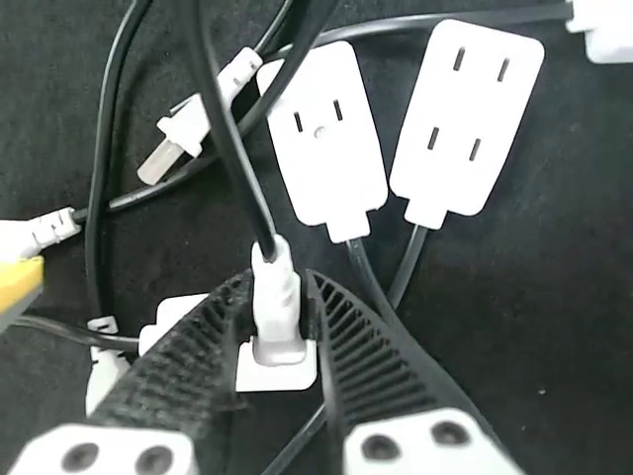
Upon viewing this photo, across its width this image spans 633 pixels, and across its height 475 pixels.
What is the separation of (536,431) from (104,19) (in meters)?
0.20

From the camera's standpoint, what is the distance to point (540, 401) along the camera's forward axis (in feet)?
0.47

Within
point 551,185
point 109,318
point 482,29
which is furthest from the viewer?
point 109,318

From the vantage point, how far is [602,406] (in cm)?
14.1

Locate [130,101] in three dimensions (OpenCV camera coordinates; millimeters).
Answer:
(-61, -44, 152)

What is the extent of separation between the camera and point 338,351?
0.10m

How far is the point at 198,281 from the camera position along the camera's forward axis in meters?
0.15

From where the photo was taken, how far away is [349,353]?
0.10 metres

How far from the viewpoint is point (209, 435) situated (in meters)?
0.08

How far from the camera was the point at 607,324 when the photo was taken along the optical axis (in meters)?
0.14

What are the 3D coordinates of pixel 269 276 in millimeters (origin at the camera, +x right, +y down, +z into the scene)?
(-11, 12, 115)

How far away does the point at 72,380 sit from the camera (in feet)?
0.54

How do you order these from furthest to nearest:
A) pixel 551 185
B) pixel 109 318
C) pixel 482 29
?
pixel 109 318, pixel 551 185, pixel 482 29

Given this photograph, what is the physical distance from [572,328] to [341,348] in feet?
0.28

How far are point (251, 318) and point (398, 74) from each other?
3.39 inches

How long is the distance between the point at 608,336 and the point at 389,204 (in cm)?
7.8

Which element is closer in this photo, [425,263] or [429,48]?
[429,48]

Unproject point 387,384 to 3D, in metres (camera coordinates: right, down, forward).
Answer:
(0.015, 0.031, 0.090)

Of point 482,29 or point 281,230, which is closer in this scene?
point 482,29

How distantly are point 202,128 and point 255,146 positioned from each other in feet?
0.07

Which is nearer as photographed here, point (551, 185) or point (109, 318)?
point (551, 185)

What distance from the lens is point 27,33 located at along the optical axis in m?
0.15

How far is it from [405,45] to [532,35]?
3.7 centimetres
